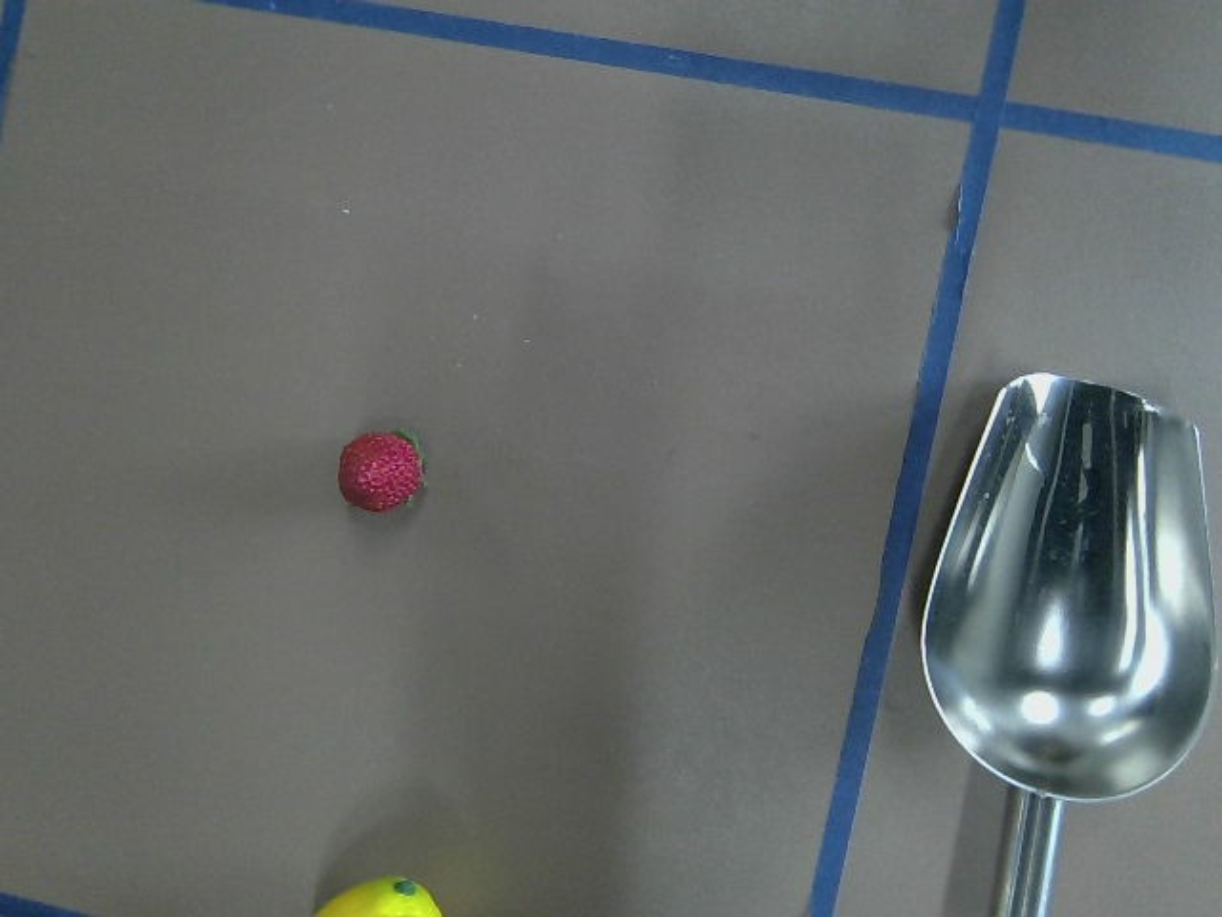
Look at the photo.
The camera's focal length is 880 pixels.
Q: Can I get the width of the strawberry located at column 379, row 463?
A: Around 31 mm
